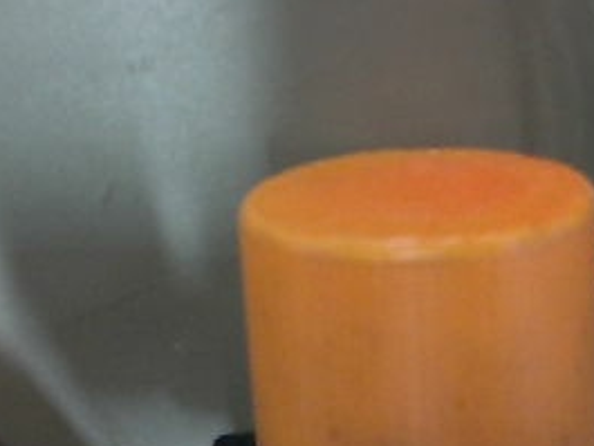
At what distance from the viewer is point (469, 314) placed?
0.120 m

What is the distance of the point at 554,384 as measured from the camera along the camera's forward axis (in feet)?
0.418

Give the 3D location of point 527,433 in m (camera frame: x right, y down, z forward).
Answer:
(0.028, 0.025, 0.127)

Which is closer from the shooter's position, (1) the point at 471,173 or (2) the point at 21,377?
(1) the point at 471,173

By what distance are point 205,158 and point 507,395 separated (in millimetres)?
59

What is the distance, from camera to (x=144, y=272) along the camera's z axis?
0.163 metres

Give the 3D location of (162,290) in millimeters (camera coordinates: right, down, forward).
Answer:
(-21, 10, 163)

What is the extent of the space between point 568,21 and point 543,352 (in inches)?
2.06

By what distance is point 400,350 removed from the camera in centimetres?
12.1

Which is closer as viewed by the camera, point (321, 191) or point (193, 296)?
point (321, 191)

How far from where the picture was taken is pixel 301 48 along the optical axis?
5.97 inches

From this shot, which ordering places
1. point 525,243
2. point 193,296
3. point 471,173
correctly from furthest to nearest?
point 193,296 > point 471,173 > point 525,243

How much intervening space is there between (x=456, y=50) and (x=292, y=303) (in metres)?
0.050

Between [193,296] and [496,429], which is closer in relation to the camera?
[496,429]

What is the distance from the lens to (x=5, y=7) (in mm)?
151

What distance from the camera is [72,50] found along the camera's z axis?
152 mm

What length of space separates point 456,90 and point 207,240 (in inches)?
1.74

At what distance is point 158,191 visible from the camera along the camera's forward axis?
0.520ft

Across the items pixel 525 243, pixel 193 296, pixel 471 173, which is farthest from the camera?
pixel 193 296

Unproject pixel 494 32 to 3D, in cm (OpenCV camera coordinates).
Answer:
(2.9, -2.8, 15.0)

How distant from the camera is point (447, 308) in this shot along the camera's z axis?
119mm

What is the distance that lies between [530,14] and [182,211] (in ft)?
0.196
